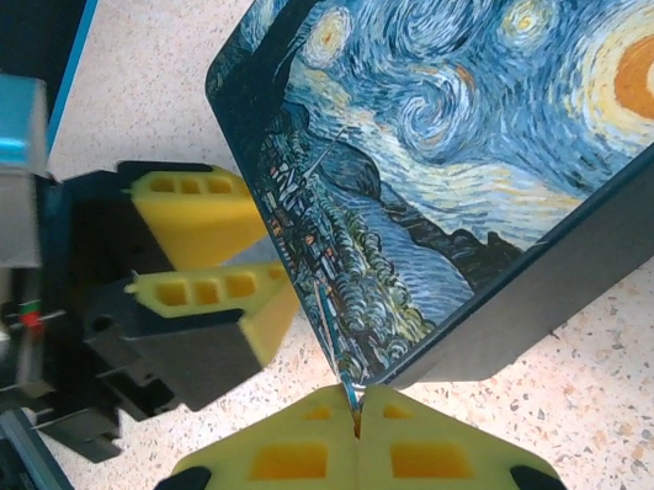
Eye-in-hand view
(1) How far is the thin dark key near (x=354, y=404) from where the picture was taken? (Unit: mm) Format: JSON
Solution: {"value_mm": 83}
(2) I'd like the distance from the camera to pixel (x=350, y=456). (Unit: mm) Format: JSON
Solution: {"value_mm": 67}
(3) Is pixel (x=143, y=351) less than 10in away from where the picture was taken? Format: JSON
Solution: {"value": true}
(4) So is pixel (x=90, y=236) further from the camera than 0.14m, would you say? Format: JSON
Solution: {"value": true}
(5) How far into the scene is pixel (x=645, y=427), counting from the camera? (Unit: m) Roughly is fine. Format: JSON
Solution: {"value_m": 0.15}
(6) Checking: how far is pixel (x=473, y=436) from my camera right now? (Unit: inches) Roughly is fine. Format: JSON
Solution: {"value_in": 3}
